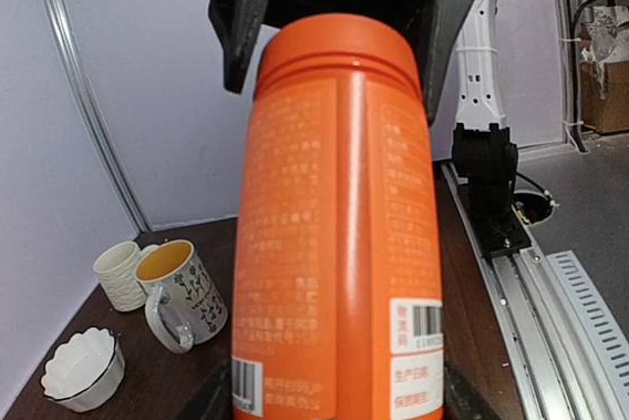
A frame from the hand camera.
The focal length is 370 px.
- end effector tip to the orange bottle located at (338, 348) distance: 37 millimeters
